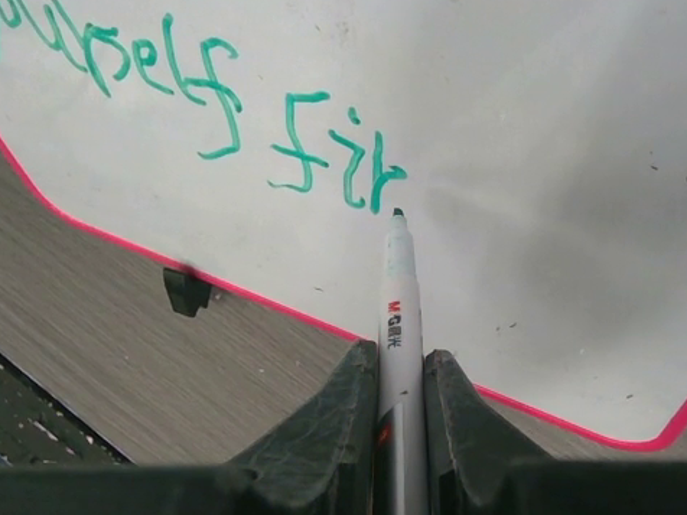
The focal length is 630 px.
(1) I'd like to know the distance between the surface at [45, 260] and the surface at [246, 352].
A. 15 cm
B. 32 cm
Solution: A.
(2) How far back from the lens is the surface at [136, 305]?
A. 39 cm
B. 61 cm
Solution: A.
(3) please estimate depth for the surface at [45, 260]
A. 42 cm
B. 27 cm
Solution: A.
(4) closer one? the surface at [397, 130] / the surface at [246, 352]
A. the surface at [246, 352]
B. the surface at [397, 130]
Solution: B.
(5) Can you tell how far the surface at [605, 310] is from the camera?
A. 11 cm
B. 6 cm
C. 37 cm
D. 20 cm
Solution: D.
(6) Hey, which is nearer the camera, the surface at [259, 235] or the surface at [407, 189]?
A. the surface at [259, 235]
B. the surface at [407, 189]
Solution: B.
